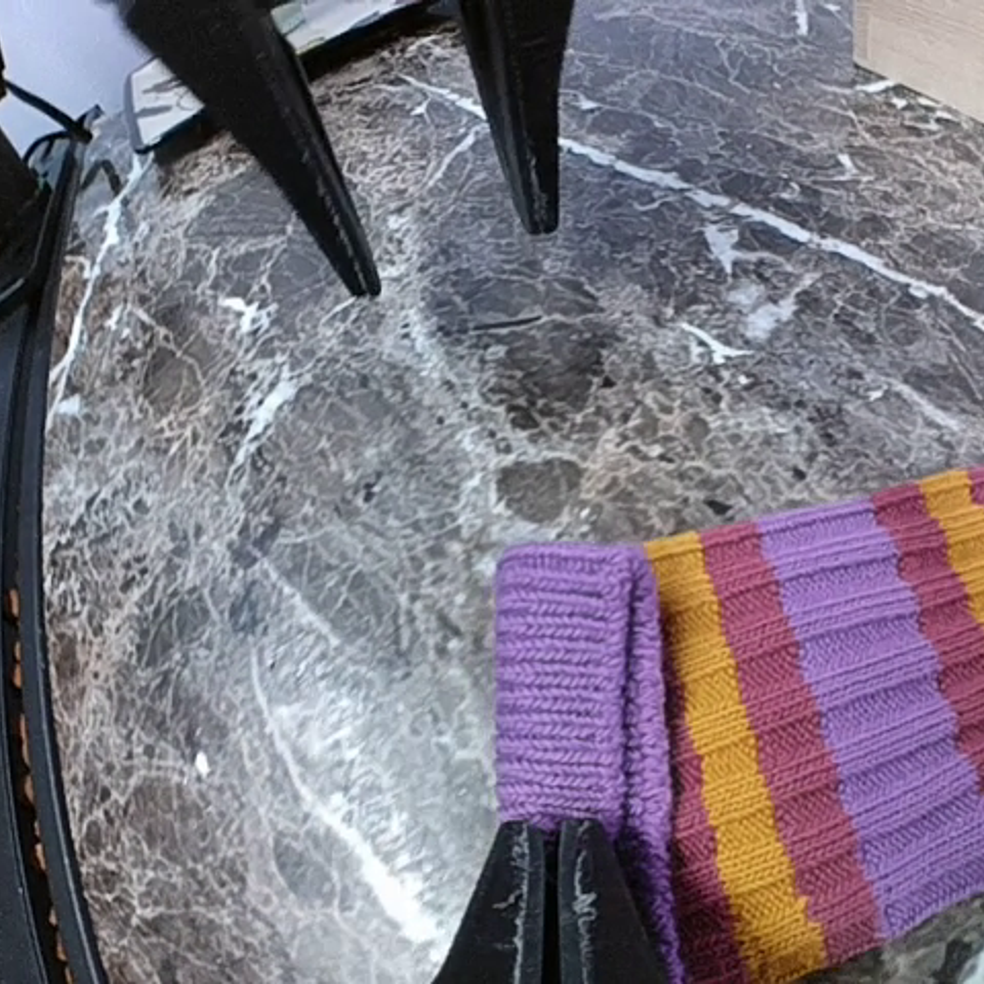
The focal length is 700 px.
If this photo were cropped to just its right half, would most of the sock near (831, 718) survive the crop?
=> yes
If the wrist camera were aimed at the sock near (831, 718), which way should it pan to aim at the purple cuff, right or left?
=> left
